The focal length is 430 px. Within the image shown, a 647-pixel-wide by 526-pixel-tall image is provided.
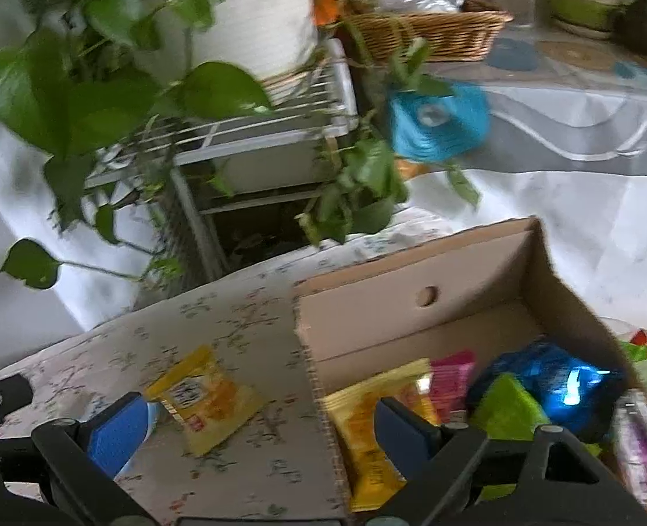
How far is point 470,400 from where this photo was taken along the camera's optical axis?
0.253 metres

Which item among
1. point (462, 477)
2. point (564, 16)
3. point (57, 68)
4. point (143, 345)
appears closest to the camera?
point (462, 477)

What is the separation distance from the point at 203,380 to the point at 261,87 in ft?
0.735

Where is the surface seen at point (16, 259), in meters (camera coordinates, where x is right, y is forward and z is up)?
(-0.243, 0.283, 0.007)

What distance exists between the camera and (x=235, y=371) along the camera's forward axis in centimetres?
34.5

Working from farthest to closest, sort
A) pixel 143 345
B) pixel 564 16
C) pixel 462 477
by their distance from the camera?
pixel 564 16
pixel 143 345
pixel 462 477

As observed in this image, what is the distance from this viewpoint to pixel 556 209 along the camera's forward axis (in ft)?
1.531

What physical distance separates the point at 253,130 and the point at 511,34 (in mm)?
444

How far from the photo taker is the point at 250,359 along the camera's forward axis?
35.4 cm

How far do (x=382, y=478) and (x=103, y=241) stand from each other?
40.2 cm

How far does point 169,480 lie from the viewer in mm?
270

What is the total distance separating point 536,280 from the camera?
312mm

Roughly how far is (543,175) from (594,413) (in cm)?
30.5

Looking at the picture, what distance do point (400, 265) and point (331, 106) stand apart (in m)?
0.144

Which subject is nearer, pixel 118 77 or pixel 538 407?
pixel 538 407

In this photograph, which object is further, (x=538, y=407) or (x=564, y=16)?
(x=564, y=16)

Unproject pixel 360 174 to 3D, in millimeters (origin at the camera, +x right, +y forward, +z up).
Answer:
(29, 331, 68)

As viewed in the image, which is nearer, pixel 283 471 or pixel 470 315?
pixel 283 471

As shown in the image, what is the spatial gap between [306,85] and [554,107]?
25.5 cm

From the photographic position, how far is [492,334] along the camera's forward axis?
31.8 centimetres

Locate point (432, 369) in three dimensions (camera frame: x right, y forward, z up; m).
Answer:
(0.070, 0.262, -0.065)

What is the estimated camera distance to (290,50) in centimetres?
33.6

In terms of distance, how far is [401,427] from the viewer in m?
0.109
